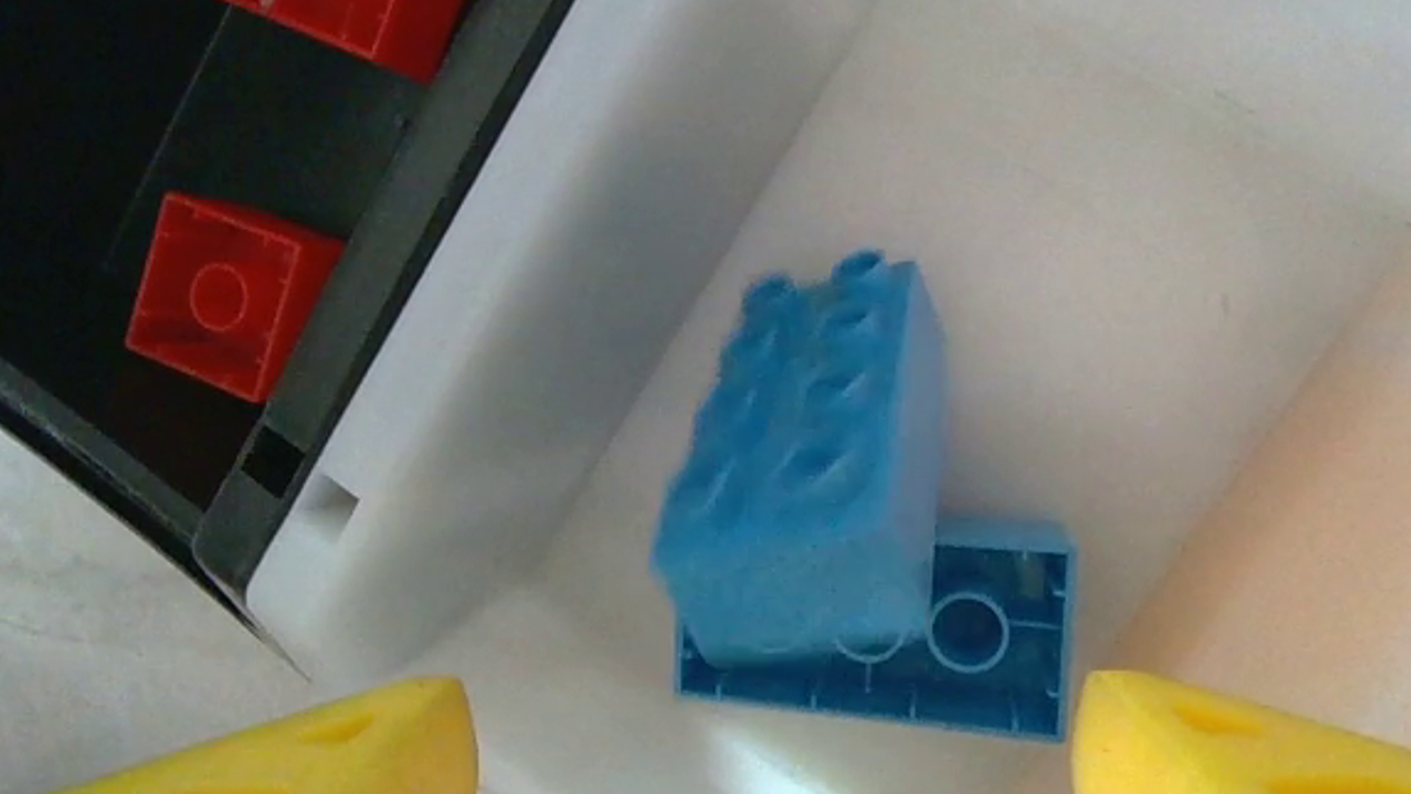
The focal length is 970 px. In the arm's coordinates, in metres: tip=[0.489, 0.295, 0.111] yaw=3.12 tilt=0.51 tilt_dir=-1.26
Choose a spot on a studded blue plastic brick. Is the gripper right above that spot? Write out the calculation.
Studded blue plastic brick: at (793, 548)
Going straight down, the gripper lands at: (822, 622)
Offset right in the picture ≈ -0.003 m
Offset up in the picture ≈ 0.011 m
Picture right, in the arm's axes = (cos(yaw), sin(yaw)) = (cos(3.12), sin(3.12)) = (-1.000, 0.022)
Picture up, in the arm's axes = (-sin(yaw), cos(yaw)) = (-0.022, -1.000)
Move = offset right * picture right + offset up * picture up = -0.003 * (-1.000, 0.022) + 0.011 * (-0.022, -1.000) = (0.003, -0.011) m
New position = tip + move = (0.489, 0.295) + (0.003, -0.011) = (0.492, 0.284) m
Length of the move = sqrt(0.003^2 + (-0.011)^2) = 0.011 m
Lined up (within 0.02 m)? 0.011 < 0.02, so yes
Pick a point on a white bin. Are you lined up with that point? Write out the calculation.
White bin: at (1170, 50)
Going straight down, the gripper lands at: (822, 622)
Offset right in the picture ≈ 0.053 m
Offset up in the picture ≈ 0.084 m
Picture right, in the arm's axes = (cos(yaw), sin(yaw)) = (cos(3.12), sin(3.12)) = (-1.000, 0.022)
Picture up, in the arm's axes = (-sin(yaw), cos(yaw)) = (-0.022, -1.000)
Move = offset right * picture right + offset up * picture up = 0.053 * (-1.000, 0.022) + 0.084 * (-0.022, -1.000) = (-0.055, -0.083) m
New position = tip + move = (0.489, 0.295) + (-0.055, -0.083) = (0.434, 0.212) m
Length of the move = sqrt((-0.055)^2 + (-0.083)^2) = 0.100 m
Lined up (within 0.02 m)? 0.100 >= 0.02, so no
